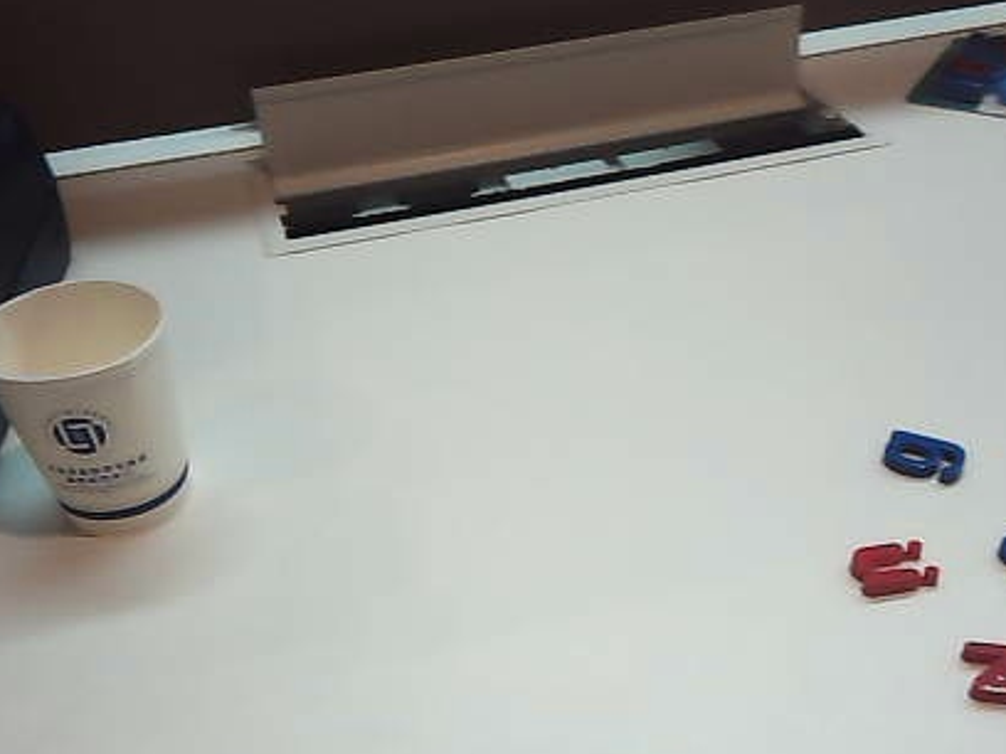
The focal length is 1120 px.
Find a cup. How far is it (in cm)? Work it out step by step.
Pixel: (77, 324)
Endpoints: (54, 284), (97, 534)
Apparent size = √((97 − 54)² + (534 − 284)²) = 254 px
Physical size ≈ 10.3 cm
Distance from the camera = focal length × physical size / apparent size = 1120 × 10.3 / 254 = 45.4 cm
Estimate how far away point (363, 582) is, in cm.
43.8
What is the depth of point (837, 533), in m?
0.444
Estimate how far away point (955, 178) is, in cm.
67.0
